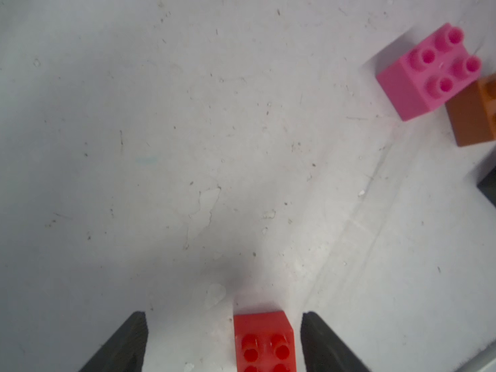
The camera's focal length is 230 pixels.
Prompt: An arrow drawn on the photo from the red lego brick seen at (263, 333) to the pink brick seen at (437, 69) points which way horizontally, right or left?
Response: right

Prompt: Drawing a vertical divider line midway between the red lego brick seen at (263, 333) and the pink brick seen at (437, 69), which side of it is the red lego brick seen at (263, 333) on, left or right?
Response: left

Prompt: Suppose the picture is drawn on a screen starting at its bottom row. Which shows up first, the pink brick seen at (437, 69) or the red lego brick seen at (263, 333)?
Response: the red lego brick

